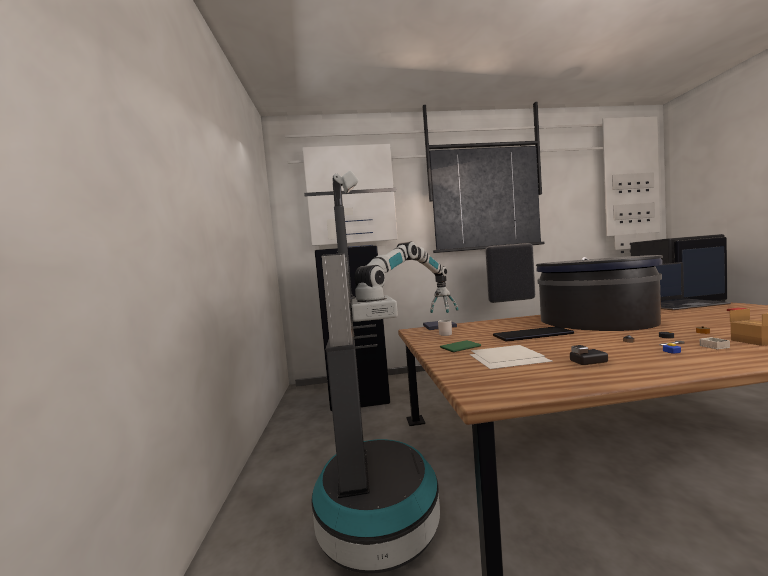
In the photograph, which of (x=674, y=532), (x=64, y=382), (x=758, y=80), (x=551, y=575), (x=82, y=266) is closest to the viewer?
(x=64, y=382)

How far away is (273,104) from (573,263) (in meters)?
3.12

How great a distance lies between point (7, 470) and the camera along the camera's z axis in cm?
68.7

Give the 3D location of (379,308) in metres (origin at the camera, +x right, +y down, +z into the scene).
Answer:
(-0.020, 0.090, 1.312)

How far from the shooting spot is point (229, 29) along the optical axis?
2.09m

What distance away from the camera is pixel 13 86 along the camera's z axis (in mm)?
773

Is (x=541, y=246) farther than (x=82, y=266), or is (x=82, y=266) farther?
(x=541, y=246)

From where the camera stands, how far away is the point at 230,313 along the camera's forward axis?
1.99 m

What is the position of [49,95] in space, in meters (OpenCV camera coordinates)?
(-0.977, -0.562, 0.869)

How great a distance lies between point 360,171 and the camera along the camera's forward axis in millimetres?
3243

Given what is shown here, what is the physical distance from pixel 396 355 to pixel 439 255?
4.251 feet

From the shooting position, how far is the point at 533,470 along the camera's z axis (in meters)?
1.72

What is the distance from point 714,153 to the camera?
3271 millimetres

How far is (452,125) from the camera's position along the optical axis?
346.8cm

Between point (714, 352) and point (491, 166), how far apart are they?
270.2 cm

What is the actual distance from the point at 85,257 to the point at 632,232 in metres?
4.84

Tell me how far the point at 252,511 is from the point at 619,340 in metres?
2.16

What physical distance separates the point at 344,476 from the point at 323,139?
3240 millimetres

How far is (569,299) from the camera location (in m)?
1.90

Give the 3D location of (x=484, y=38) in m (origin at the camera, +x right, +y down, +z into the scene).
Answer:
(0.803, -1.995, 2.377)

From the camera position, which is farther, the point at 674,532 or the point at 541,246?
the point at 541,246

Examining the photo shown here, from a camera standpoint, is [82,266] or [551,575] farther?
[551,575]

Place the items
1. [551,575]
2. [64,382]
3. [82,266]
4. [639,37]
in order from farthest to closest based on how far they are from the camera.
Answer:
[639,37] → [551,575] → [82,266] → [64,382]
